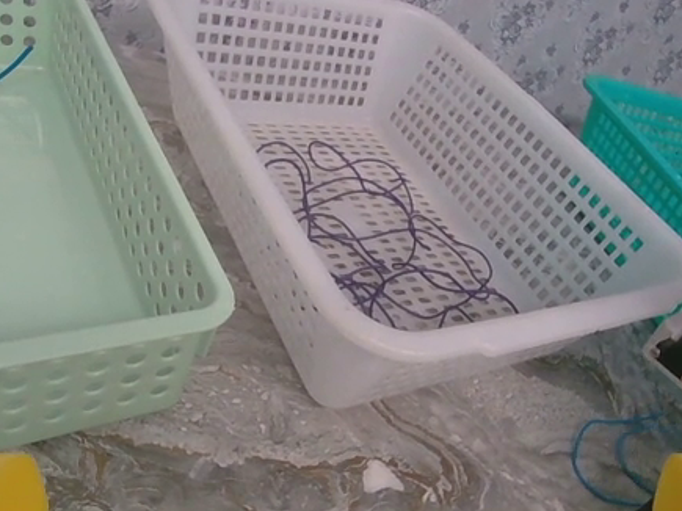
Pushing the light green basket near (35, 190) rightward: does that bring it nearer the image centre?
A: yes B: no
Answer: A
Would the light green basket near (35, 190) be in the half of this photo touching the neighbouring image if the neighbour went on the left?
A: no B: yes
Answer: B
